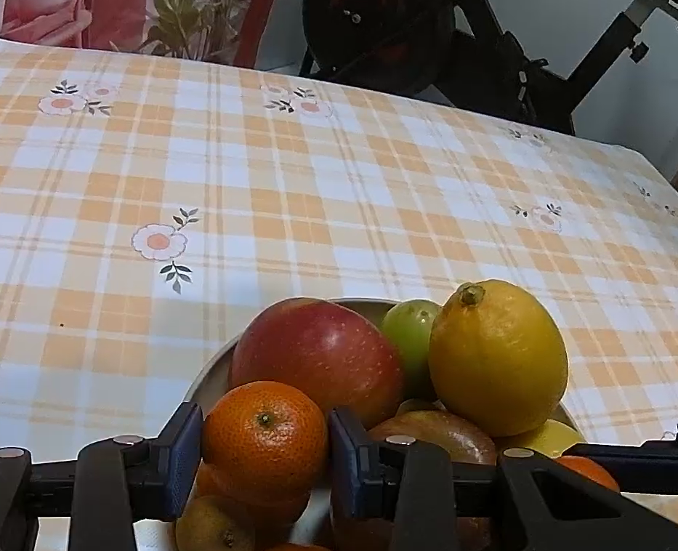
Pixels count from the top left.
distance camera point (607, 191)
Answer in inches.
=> 21.3 in
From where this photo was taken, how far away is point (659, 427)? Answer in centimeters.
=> 30.6 cm
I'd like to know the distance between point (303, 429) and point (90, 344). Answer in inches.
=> 5.5 in
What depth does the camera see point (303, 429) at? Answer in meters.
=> 0.138 m
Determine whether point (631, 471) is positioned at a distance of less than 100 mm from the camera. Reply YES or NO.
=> NO
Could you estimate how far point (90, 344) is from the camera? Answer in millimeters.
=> 231 mm
